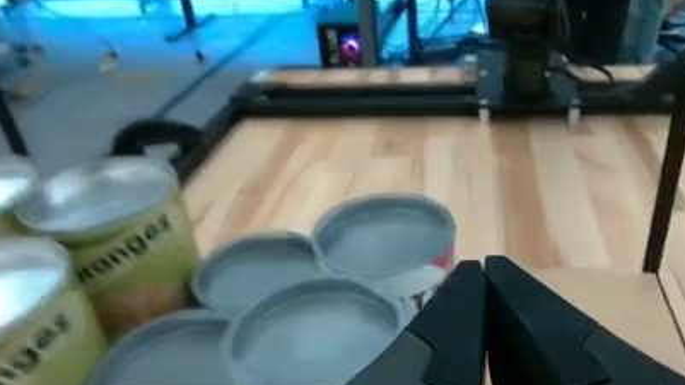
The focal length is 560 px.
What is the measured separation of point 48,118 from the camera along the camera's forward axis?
10.043 feet

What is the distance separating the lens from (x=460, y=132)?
63.7 centimetres

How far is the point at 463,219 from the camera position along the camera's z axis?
18.96 inches

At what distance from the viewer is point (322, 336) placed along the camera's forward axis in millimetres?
207

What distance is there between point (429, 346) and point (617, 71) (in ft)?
2.51

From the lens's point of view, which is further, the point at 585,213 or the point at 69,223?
the point at 585,213

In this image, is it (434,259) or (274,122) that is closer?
(434,259)

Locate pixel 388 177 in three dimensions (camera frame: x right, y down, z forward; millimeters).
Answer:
(49, -16, 566)

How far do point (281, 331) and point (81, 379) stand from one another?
82mm

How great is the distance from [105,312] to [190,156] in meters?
0.36

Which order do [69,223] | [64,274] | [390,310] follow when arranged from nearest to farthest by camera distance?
[390,310] < [64,274] < [69,223]

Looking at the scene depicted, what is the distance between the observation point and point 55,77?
3645 mm

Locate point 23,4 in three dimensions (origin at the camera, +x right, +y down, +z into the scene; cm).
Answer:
(-238.5, -142.7, 456.6)

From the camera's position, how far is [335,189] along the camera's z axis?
21.90 inches

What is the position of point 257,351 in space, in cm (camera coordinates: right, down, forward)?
(-3.0, 5.7, 20.6)

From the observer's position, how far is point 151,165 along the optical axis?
0.983 ft

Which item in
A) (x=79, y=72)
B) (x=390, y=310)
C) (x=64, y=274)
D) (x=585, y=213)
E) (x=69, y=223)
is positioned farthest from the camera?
(x=79, y=72)

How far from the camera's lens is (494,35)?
63.9cm

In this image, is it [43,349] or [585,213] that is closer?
[43,349]

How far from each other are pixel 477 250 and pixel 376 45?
1.83 m

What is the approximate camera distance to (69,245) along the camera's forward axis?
0.26 meters

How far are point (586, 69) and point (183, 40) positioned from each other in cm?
379.7

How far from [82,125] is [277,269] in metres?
2.95
